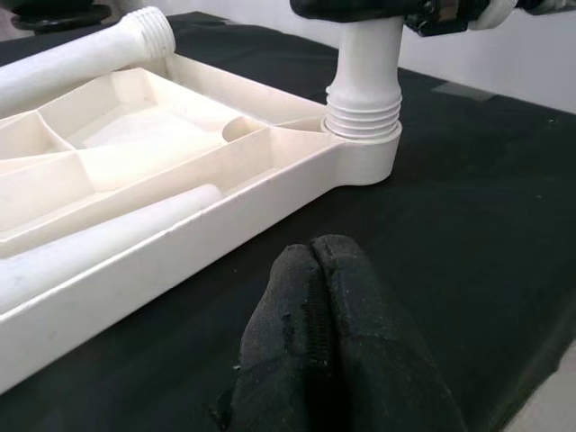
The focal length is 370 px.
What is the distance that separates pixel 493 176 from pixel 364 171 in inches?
4.07

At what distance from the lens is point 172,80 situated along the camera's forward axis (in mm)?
418

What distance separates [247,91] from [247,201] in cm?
18.8

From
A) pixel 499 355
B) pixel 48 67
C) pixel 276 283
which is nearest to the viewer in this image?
pixel 276 283

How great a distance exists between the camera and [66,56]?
35.3 cm

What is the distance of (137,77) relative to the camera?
37.8 centimetres

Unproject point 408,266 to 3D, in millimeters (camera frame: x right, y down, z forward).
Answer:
(65, 28, 203)

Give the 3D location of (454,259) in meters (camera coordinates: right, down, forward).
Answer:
(0.093, 0.024, 0.207)

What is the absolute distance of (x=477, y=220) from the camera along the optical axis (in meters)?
0.23

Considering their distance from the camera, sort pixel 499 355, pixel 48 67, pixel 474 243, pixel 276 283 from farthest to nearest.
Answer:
pixel 48 67, pixel 474 243, pixel 499 355, pixel 276 283

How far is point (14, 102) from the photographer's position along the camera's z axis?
326 millimetres

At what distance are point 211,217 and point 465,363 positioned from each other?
0.449ft

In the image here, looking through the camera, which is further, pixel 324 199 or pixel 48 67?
pixel 48 67

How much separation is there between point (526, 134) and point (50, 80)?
0.44m

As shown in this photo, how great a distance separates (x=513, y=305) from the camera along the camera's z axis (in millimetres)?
184

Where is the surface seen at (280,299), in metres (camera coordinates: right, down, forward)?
(-0.002, 0.016, 0.069)

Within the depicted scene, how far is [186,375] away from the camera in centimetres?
15.6

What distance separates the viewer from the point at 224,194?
246 millimetres

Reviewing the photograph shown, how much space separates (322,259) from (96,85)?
371 mm

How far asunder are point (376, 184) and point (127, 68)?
303mm

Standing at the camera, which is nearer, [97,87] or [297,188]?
[297,188]

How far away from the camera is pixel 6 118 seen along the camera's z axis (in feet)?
0.99
